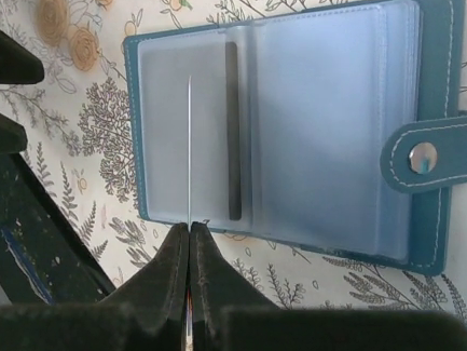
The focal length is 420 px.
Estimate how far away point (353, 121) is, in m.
0.16
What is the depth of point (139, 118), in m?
0.23
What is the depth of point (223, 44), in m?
0.20
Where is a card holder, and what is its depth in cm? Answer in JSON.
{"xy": [315, 102], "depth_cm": 17.0}
